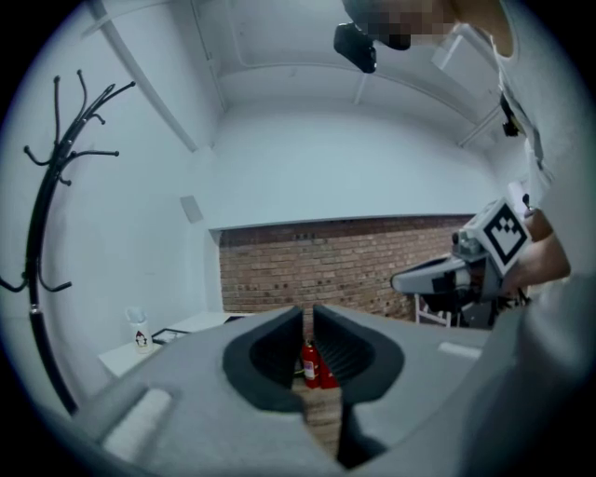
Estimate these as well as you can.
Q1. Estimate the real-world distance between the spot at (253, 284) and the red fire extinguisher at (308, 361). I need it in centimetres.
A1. 71.5 centimetres.

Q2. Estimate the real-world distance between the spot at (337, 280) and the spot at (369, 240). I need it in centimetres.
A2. 43.6 centimetres.

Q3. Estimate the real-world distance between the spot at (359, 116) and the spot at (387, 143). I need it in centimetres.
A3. 44.1 centimetres.

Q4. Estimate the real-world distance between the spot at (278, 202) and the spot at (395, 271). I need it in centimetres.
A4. 114.9 centimetres.

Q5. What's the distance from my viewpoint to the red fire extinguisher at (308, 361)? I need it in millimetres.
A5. 836 millimetres.

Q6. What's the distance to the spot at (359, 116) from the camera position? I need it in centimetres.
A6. 118.7 centimetres.

